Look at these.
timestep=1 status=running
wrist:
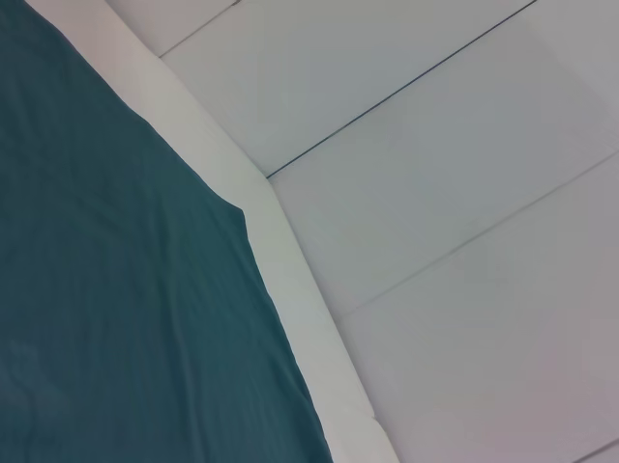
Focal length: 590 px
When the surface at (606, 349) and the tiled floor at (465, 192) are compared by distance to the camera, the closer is the surface at (606, 349).
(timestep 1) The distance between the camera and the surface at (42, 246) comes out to thirty-seven centimetres.
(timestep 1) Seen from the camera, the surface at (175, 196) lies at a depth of sixty-five centimetres.
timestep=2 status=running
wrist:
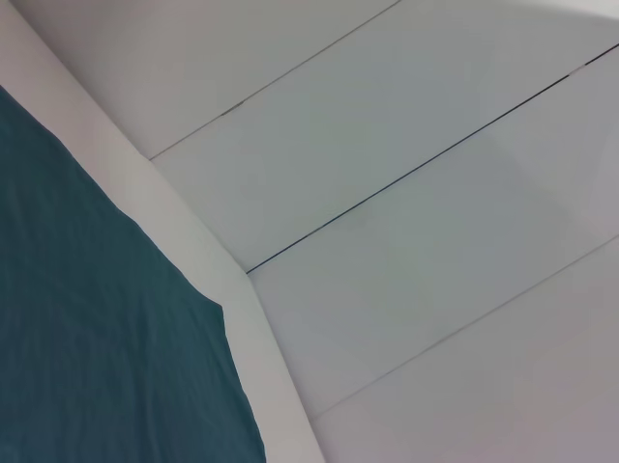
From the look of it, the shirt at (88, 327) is forty-eight centimetres from the camera.
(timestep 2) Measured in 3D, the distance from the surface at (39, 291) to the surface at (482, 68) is ninety-nine centimetres.
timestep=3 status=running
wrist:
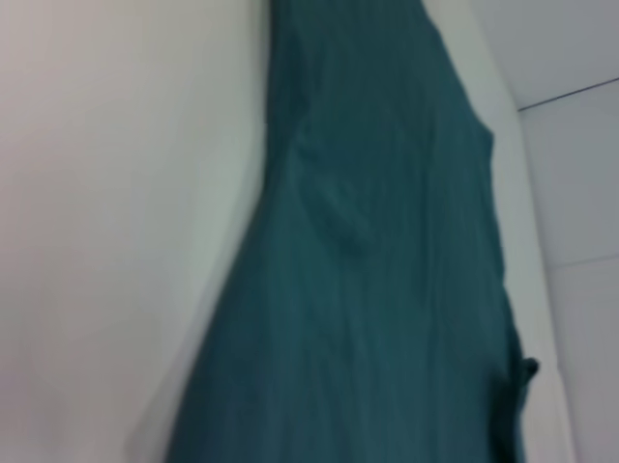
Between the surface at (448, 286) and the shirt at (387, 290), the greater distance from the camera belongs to the surface at (448, 286).
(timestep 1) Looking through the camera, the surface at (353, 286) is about one hundred ten centimetres away.
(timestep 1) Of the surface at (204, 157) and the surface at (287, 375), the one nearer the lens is the surface at (287, 375).
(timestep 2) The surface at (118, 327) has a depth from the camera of fifty-three centimetres.
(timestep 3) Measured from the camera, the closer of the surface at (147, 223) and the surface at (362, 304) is the surface at (147, 223).
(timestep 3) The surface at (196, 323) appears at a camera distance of twenty-five centimetres.
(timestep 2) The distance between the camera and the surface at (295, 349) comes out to one hundred eighteen centimetres.
